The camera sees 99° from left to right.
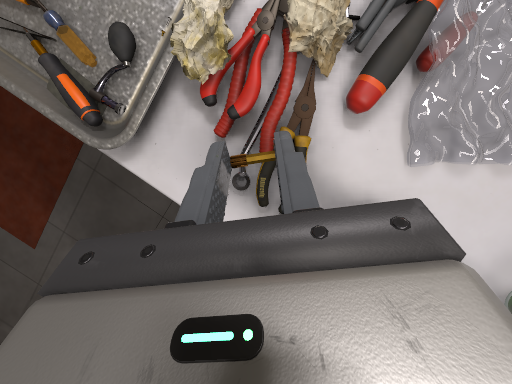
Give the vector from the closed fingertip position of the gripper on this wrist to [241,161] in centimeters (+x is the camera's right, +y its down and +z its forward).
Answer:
(-0.7, 0.8, 0.0)

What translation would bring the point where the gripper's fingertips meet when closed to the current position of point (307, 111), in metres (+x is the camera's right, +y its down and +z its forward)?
(0.056, -0.054, 0.077)

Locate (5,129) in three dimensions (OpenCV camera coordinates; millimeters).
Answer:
(-1221, -305, 1072)

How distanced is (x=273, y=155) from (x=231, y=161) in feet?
0.094

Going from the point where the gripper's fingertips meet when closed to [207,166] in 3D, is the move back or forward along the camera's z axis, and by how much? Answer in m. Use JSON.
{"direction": "back", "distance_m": 0.028}

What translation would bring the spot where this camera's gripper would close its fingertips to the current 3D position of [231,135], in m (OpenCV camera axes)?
(-0.025, -0.035, 0.101)

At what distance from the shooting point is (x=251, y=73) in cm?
21.0

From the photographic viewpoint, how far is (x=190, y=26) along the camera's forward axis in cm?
19.2

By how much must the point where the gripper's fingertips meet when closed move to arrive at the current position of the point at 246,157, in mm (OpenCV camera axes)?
(-4, 6, -1)

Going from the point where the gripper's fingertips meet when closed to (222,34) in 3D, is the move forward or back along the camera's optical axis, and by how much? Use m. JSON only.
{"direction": "forward", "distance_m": 0.040}

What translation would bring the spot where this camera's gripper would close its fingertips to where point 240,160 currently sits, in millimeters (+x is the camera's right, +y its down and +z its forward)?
(-8, 8, -2)

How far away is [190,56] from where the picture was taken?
19.9 cm

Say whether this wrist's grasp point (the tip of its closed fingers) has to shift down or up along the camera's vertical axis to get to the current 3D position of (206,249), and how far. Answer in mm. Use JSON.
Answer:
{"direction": "down", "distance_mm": 45}

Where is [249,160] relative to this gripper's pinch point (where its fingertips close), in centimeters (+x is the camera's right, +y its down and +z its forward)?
(-0.2, 0.8, -0.1)

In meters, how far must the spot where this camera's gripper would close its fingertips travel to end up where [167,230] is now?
0.093

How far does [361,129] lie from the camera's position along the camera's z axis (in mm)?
236

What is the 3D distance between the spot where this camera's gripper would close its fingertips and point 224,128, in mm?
100

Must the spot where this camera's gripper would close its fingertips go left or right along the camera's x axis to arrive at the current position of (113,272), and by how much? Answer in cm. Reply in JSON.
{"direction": "left", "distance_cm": 3.8}
